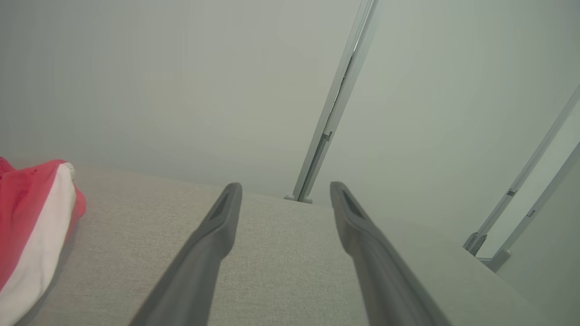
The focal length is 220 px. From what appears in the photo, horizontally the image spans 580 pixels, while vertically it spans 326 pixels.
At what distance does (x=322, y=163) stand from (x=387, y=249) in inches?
28.03

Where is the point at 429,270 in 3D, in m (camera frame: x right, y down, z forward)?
(0.259, 0.208, 0.404)

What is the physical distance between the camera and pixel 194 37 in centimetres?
54.4

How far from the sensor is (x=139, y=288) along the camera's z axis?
0.218 metres

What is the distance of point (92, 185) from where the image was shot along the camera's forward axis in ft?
1.115

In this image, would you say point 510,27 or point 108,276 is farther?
point 510,27

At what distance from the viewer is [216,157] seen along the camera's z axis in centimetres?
68.1

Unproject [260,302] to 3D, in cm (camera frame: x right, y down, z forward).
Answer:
(-3.1, 16.1, 24.6)

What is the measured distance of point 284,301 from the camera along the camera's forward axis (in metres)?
0.255

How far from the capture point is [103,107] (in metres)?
0.559

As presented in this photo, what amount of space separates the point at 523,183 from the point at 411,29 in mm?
935

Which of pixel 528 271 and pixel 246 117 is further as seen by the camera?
pixel 528 271

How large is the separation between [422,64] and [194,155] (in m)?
0.769

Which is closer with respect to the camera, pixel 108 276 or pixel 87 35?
pixel 108 276

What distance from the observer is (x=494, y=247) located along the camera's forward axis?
3.301 ft

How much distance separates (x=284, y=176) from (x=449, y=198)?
74.0cm

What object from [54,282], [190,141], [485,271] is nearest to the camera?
[54,282]

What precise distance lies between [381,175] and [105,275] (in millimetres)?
819

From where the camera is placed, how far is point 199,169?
0.681 meters

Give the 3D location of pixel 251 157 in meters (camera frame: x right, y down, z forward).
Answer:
(-0.119, 0.002, 0.706)

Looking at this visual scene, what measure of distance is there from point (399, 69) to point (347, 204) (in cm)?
75.5

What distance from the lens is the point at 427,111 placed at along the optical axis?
0.774 m

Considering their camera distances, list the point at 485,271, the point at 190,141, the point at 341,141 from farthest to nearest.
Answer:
the point at 341,141 → the point at 190,141 → the point at 485,271
